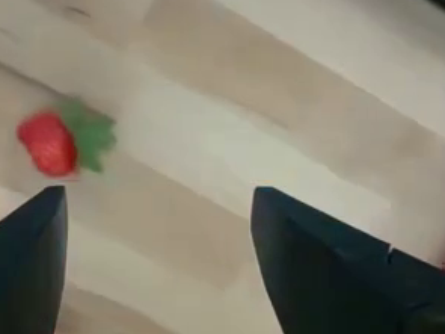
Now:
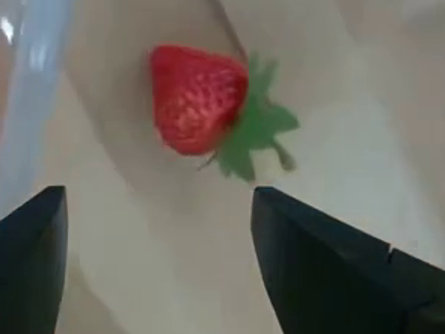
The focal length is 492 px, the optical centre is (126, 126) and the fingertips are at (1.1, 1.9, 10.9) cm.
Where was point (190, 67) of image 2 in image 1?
[33, 129]
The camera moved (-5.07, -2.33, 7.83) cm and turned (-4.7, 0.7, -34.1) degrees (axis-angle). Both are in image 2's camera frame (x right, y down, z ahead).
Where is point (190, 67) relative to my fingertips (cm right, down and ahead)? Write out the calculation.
Same point in image 1: (33, 129)
Lens distortion: small
With the camera's turn undone = (33, 129) rotated by (4.7, -0.7, 34.1) degrees = (53, 36)
Disparity in x = 53 - 190 = -137 px
Pixels from centre = 53 - 126 = -73 px
Depth = (focal length × move right - pixels from centre × move ahead) / disparity = (492 × (-5.07) - (-73) × 7.83) / (-137) = (-2494.44 - (-571.59)) / (-137) = -1922.85 / (-137) = 14.0 cm
Right of the camera = (x - centre x) × depth / focal length = (190 - 126) × 14.0 / 492 = 1.8 cm
Down from the camera = (y - centre y) × depth / focal length = (67 - 126) × 14.0 / 492 = -1.7 cm
Offset = (right, down, depth) - fingertips = (1.8, -1.7, 14.0) - (1.1, 1.9, 10.9) = (0.7, -3.6, 3.1) cm
If I closed now, would that point be between the fingertips? no
